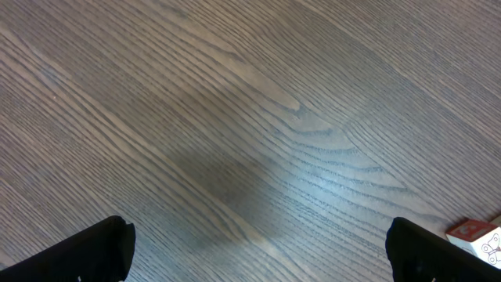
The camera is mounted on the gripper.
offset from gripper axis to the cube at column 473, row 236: 19.8 cm to the right, 10.2 cm down
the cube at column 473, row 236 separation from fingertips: 24.1 cm
